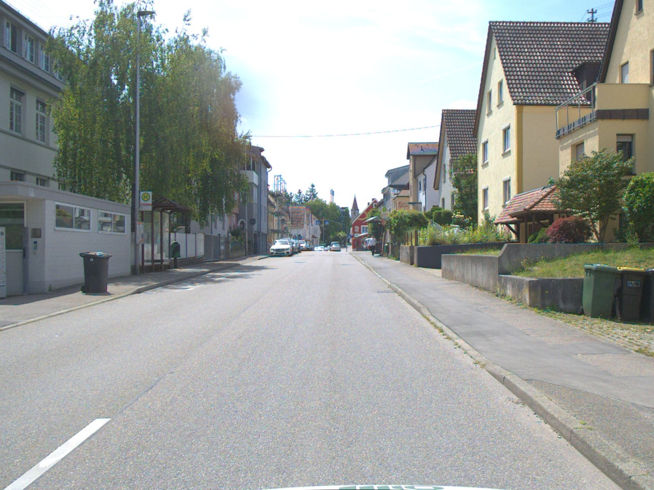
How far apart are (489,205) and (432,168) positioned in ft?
84.1

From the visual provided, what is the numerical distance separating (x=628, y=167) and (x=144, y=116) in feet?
60.4

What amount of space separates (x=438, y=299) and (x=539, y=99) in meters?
22.9

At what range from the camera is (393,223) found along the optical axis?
46375mm

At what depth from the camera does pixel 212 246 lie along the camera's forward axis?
43.4 meters

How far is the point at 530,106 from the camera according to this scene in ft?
112

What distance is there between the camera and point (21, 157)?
2930 cm

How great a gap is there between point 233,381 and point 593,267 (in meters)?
9.37

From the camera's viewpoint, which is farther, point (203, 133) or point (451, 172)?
point (451, 172)

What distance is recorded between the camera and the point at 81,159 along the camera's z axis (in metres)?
28.1

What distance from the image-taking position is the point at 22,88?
29392 mm

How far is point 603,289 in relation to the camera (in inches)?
526

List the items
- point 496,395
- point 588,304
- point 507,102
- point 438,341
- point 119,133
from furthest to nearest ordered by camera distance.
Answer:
point 507,102 > point 119,133 > point 588,304 > point 438,341 > point 496,395

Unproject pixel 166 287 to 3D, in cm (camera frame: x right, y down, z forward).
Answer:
(-503, 128, 2102)

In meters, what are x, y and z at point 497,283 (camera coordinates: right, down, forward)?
(4.18, 0.91, 16.04)

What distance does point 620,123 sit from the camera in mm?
22239

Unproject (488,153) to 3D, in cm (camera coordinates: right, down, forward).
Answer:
(997, -537, 4031)

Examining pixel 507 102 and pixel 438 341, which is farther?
pixel 507 102

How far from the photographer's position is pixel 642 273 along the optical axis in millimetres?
13445

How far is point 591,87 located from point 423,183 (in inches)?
1806

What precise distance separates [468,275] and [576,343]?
11.3 meters

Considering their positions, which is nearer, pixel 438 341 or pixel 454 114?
pixel 438 341

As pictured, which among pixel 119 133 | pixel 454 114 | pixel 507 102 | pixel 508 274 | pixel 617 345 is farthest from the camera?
pixel 454 114
